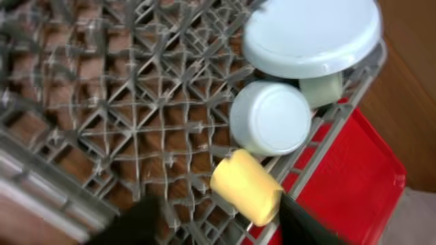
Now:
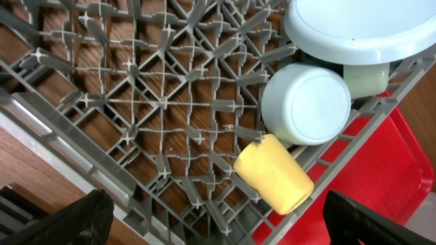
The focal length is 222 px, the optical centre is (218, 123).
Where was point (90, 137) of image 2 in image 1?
[64, 172]
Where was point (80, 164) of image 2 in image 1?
[53, 200]
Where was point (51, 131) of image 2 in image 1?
[21, 170]
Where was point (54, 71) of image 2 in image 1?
[24, 113]
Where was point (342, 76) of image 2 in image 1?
[299, 89]
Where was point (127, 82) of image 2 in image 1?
[98, 115]
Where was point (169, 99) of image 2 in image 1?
[141, 126]
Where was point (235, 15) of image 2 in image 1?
[197, 43]
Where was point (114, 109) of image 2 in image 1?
[87, 142]
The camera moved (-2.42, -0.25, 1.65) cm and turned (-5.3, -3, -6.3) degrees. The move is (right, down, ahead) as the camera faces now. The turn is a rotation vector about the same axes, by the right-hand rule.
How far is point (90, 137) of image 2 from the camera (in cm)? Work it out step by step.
In image 1: (64, 172)
Lens distortion: small
With the camera's turn undone = (64, 172) rotated by (5.3, 3, 6.3) degrees = (79, 134)
Shift in x = 79 - 90 = -11 px
Pixels from centre = 79 - 218 = -139 px
Depth = (focal length * move right - pixels from centre * move ahead) / shift = (222 * (-2.42) - (-139) * 1.65) / (-11) = (-537.24 - (-229.35)) / (-11) = -307.89 / (-11) = 28.0 cm
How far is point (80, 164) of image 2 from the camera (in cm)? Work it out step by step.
In image 1: (53, 200)
Lens distortion: small
With the camera's turn undone = (53, 200) rotated by (5.3, 3, 6.3) degrees = (68, 159)
Shift in x = 68 - 80 = -12 px
Pixels from centre = 68 - 218 = -150 px
Depth = (focal length * move right - pixels from centre * move ahead) / shift = (222 * (-2.42) - (-150) * 1.65) / (-12) = (-537.24 - (-247.5)) / (-12) = -289.74 / (-12) = 24.1 cm
